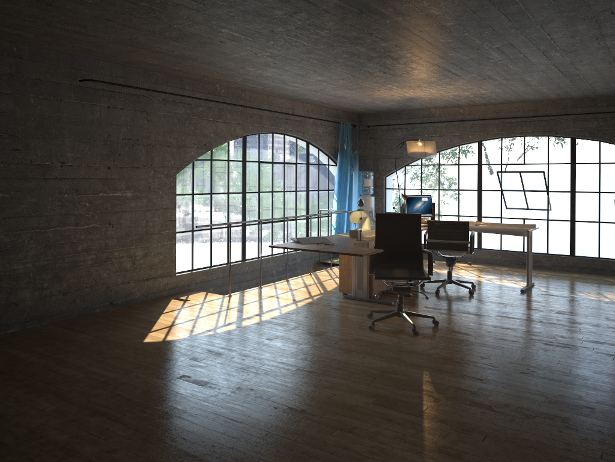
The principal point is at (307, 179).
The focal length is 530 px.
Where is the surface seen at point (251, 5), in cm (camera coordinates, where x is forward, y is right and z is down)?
(359, -38, -118)

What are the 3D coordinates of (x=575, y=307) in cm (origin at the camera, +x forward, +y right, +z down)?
(557, 281, 135)

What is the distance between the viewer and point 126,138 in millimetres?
5574

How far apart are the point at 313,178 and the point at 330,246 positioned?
35.5m

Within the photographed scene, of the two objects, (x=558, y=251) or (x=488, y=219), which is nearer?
(x=558, y=251)

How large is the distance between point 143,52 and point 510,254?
617cm

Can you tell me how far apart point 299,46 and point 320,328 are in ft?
8.28

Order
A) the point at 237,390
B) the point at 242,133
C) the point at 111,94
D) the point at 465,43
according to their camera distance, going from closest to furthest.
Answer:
the point at 237,390 → the point at 465,43 → the point at 111,94 → the point at 242,133

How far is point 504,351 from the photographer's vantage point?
414 centimetres

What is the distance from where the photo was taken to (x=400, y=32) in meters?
4.24

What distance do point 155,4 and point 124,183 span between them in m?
2.49

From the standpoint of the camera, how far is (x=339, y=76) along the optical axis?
6.11 meters

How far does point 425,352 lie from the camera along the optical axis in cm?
412

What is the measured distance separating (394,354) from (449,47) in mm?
2661

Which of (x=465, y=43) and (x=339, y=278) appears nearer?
(x=465, y=43)

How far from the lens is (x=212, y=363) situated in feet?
12.6

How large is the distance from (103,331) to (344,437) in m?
2.73

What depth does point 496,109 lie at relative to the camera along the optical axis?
27.4ft

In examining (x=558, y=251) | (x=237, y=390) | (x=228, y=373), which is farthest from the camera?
(x=558, y=251)

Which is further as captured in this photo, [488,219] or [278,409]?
[488,219]

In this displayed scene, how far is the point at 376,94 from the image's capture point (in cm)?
741

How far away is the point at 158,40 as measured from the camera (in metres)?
4.54

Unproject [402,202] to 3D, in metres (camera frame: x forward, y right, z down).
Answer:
(35.53, 6.34, 1.54)
